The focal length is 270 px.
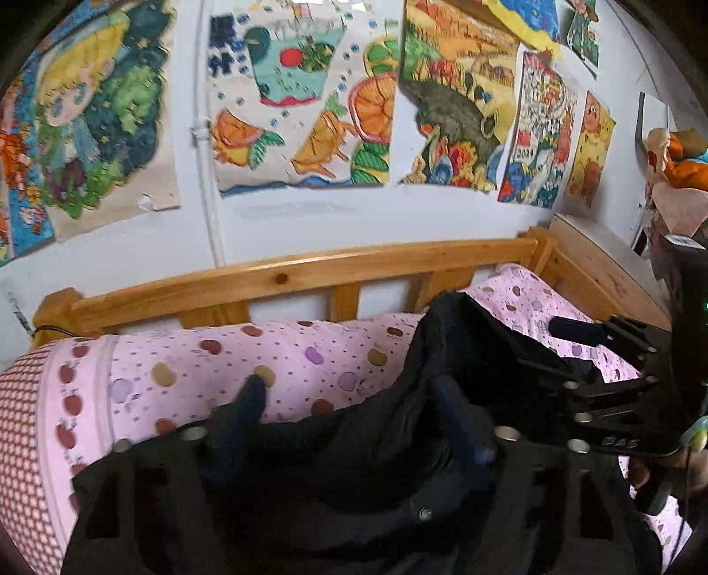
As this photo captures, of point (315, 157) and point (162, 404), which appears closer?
point (162, 404)

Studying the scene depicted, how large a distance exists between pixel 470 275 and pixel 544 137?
1.310 ft

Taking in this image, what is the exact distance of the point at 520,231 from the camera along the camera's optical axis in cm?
59.1

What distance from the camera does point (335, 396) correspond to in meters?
0.235

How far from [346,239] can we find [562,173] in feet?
2.069

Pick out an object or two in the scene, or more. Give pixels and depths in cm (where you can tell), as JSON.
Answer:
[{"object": "wooden bed rail", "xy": [288, 274], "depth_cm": 39.1}, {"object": "black garment", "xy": [354, 456]}, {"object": "pink spotted bed sheet", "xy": [199, 367], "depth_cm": 19.1}]

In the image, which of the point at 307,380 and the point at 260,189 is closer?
the point at 307,380

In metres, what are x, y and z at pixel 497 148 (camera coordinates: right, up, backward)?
(0.290, 0.313, -0.415)

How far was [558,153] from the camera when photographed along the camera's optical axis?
1.490 ft

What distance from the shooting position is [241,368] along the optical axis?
0.211m

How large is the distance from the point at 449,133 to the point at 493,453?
47.8 cm

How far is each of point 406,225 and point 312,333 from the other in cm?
30.3

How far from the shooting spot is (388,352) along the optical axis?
27.9 cm

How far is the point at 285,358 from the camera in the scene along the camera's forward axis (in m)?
0.239

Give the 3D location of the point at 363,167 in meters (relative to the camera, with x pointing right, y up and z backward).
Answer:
(0.020, 0.214, -0.380)

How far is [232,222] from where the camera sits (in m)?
0.370

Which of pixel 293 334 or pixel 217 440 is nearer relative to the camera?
pixel 217 440

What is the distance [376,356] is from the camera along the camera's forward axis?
0.893 ft
